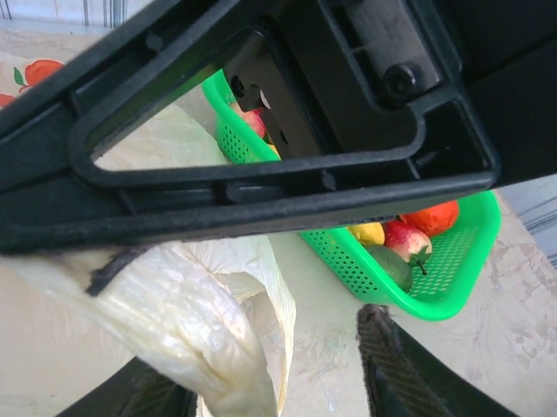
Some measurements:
**What's the distance from my viewpoint to the spot at pixel 388,251 (millimetres)? A rough figure will do. Return JSON.**
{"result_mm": 392}

**How far is the spot at pixel 392,276 from me, looking through this camera (millimetres)? A rough figure will do. Return JSON.**
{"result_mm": 371}

**does the camera sit more than 600 mm from the spot at pixel 334,338
Return JSON.**
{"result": false}

**In terms of depth, which comes first from the camera: the spot at pixel 376,380 or the spot at pixel 135,325? Return JSON.**
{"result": "spot at pixel 135,325"}

**Next, the distance between the spot at pixel 191,325 and the spot at pixel 388,251. Give it in millimetres. A rough figure will do. Return JSON.**
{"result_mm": 358}

**distance from camera to the spot at pixel 103,391 (millimetres)? A rough figure will do. Return JSON.**
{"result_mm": 64}

**depth of the spot at pixel 191,325
Give it in millimetres. A rough figure will do. Return JSON.**
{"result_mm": 66}

